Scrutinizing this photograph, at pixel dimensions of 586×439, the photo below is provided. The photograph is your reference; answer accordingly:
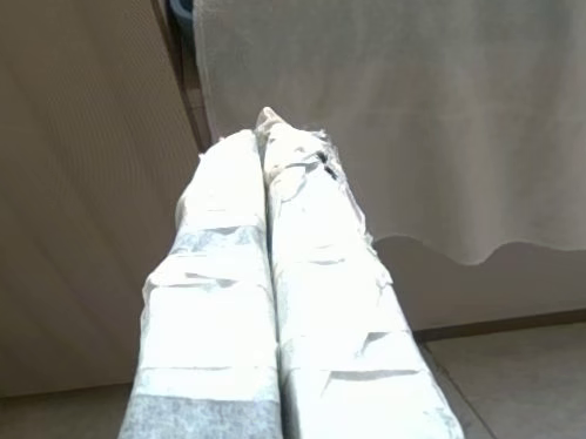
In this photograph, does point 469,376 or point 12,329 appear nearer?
point 12,329

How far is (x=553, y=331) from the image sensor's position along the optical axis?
74.1cm

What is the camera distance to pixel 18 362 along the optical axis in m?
0.630

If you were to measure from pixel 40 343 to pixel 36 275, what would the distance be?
0.118m

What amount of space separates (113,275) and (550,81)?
0.989 feet

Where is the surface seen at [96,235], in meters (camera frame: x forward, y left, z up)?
(0.468, 0.126, -0.010)

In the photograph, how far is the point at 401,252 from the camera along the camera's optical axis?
56.7 centimetres

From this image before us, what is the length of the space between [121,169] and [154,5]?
11.1cm

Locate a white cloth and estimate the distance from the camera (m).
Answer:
(561, 58), 0.399 m

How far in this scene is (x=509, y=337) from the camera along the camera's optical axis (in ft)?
2.432

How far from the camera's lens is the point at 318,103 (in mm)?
408

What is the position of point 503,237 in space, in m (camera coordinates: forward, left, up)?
(0.527, -0.138, -0.012)

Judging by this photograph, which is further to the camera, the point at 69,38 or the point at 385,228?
the point at 385,228

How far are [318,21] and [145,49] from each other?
0.087 metres

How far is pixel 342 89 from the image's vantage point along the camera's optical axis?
1.322 ft

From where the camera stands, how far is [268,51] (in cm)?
37.4

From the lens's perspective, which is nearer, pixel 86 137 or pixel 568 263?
pixel 86 137

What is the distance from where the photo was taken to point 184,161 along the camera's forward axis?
41.7cm
